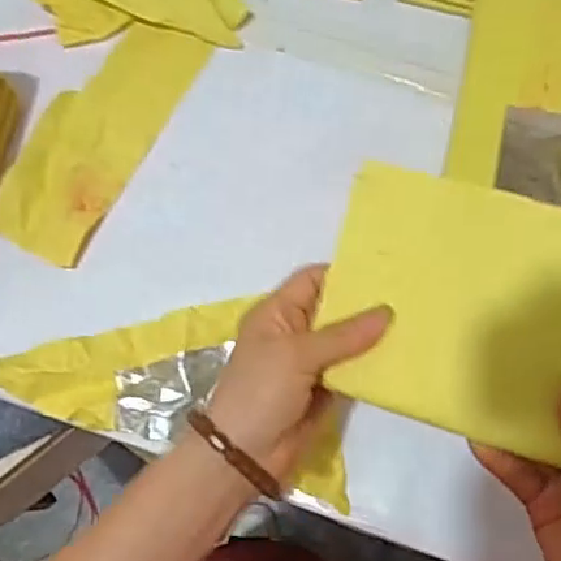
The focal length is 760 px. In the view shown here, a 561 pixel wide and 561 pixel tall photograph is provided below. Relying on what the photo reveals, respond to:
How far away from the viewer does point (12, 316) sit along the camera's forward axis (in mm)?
556

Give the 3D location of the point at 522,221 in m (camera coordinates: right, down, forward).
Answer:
(0.113, -0.027, 0.354)

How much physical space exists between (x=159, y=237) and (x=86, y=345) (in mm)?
99

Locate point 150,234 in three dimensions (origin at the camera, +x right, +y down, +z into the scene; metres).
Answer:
(-0.094, -0.032, 0.567)

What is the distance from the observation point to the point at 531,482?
361 millimetres

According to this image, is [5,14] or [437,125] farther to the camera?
[5,14]

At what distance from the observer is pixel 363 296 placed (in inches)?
15.00

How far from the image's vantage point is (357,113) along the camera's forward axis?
0.560 meters

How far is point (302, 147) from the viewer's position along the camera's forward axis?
0.564m

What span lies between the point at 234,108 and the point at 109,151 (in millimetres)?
95

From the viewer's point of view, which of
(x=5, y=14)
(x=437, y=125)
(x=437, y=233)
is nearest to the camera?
(x=437, y=233)

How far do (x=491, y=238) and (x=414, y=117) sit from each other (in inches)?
8.18

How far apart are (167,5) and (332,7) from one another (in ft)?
0.403

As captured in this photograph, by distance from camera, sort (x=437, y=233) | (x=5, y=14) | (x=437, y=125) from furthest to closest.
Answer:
(x=5, y=14)
(x=437, y=125)
(x=437, y=233)

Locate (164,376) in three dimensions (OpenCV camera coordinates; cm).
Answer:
(-7.7, 6.5, 51.1)

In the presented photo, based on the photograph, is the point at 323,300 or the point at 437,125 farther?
the point at 437,125

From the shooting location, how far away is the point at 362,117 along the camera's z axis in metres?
0.557

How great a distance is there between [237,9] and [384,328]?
317 millimetres

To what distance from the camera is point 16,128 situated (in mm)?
572

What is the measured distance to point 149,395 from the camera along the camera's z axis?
507mm

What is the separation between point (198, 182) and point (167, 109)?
5.8cm

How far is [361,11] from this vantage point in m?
0.593
